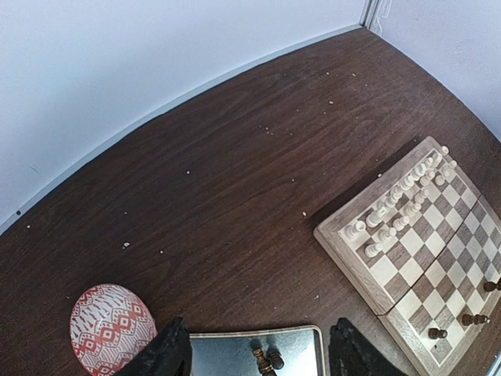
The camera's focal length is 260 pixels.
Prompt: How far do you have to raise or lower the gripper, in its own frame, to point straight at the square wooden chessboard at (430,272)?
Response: 130mm down

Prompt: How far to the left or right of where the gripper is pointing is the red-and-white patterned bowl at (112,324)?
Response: 189mm left

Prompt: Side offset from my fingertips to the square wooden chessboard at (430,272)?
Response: 233mm right

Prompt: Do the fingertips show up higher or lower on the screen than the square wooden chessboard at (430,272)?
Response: lower

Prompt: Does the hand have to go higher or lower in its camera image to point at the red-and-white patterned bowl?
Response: down

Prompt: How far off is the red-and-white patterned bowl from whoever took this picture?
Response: 276mm

